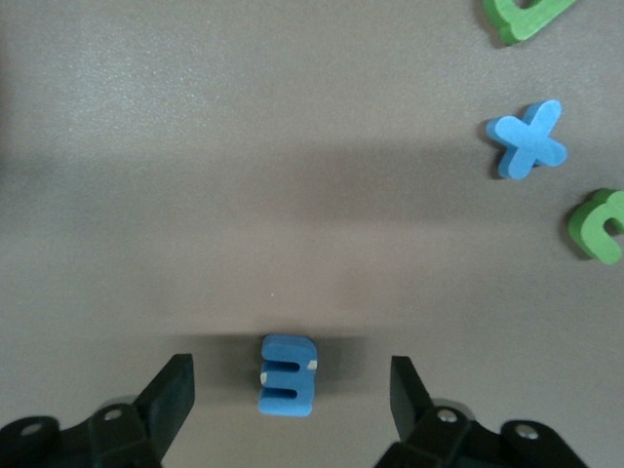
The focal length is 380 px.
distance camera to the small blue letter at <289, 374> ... 6.4 in.
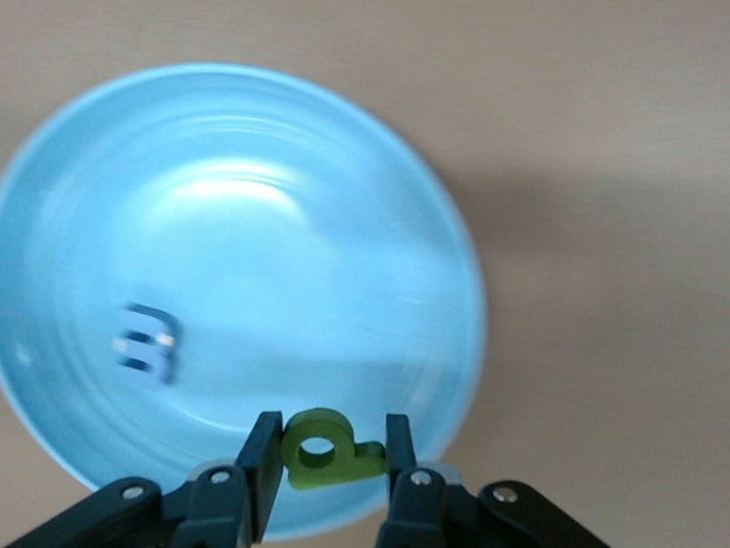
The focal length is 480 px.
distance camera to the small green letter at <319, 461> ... 6.0 in.
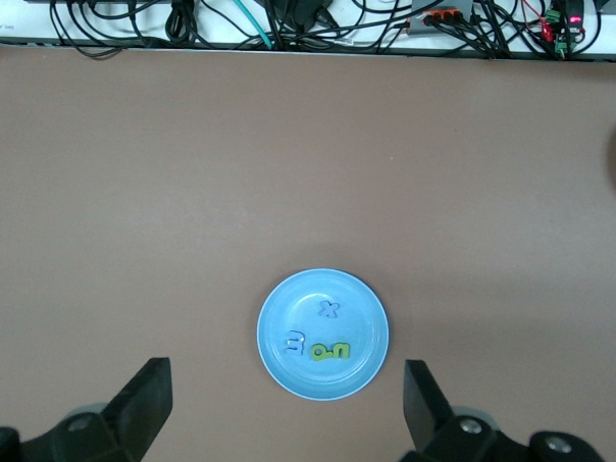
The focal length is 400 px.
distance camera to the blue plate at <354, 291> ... 24.2 in.
